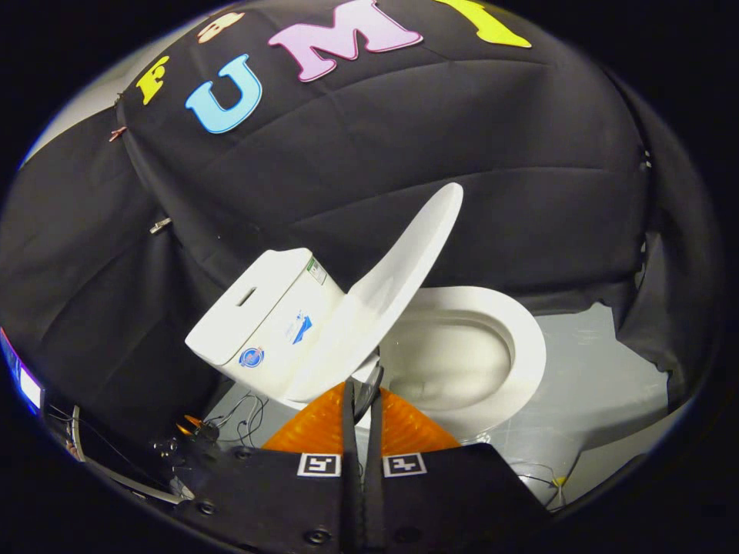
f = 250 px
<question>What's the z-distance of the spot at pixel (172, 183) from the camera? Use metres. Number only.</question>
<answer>0.828</answer>
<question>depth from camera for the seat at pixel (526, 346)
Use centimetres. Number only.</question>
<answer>32.6</answer>
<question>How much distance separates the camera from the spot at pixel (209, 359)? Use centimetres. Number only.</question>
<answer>39.8</answer>
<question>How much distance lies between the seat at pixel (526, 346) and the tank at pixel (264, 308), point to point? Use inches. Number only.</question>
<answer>19.1</answer>
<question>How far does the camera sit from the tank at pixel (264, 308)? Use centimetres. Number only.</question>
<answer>47.8</answer>
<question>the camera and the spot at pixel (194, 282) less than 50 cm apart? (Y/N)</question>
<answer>N</answer>
